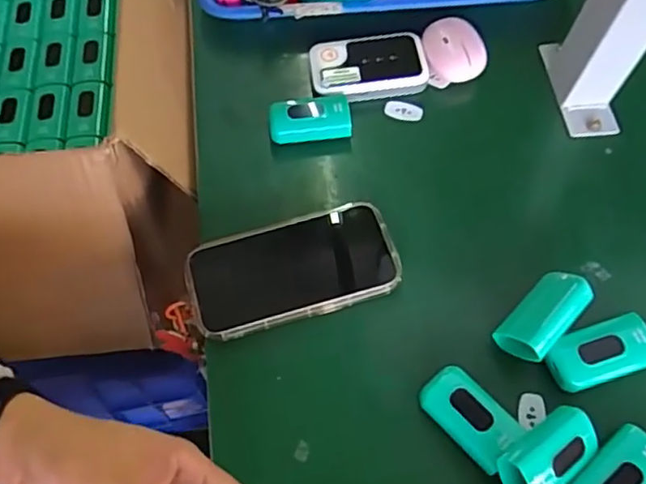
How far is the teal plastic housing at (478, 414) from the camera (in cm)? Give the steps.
Edge pixels: (431, 378), (504, 452)
True size parallel to the image plane ≈ 6.7 cm
Apparent size = sqrt((504 - 431)^2 + (452 - 378)^2) = 104 px
Focal length ≈ 590 px
Distance = focal length * true size / apparent size = 590 * 6.7 / 104 = 38.0 cm
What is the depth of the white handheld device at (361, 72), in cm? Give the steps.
Edge pixels: (310, 75), (426, 61)
True size parallel to the image plane ≈ 10.1 cm
Apparent size = sqrt((426 - 310)^2 + (75 - 61)^2) = 117 px
Distance = focal length * true size / apparent size = 590 * 10.1 / 117 = 50.9 cm
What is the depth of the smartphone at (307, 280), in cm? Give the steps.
Edge pixels: (191, 299), (393, 244)
True size parallel to the image plane ≈ 15.4 cm
Apparent size = sqrt((393 - 191)^2 + (299 - 244)^2) = 209 px
Distance = focal length * true size / apparent size = 590 * 15.4 / 209 = 43.5 cm
